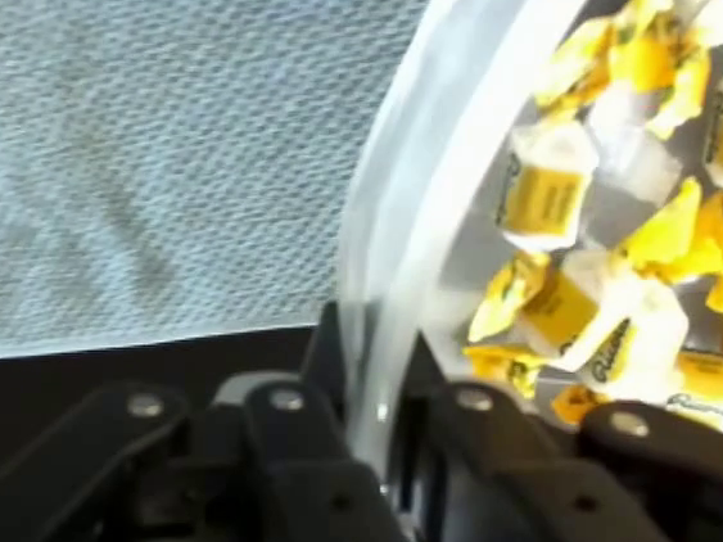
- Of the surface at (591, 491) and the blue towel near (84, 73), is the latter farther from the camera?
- yes
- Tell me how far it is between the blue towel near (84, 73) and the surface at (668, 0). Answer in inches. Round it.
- 7 inches
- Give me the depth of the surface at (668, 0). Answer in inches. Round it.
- 7 inches
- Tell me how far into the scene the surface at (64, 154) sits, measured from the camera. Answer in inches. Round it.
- 12 inches
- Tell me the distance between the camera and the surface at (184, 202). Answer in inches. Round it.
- 13 inches
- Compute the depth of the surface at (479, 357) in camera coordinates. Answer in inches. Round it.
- 8 inches
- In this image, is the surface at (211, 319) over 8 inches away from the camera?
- yes
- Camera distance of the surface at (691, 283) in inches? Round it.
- 8 inches
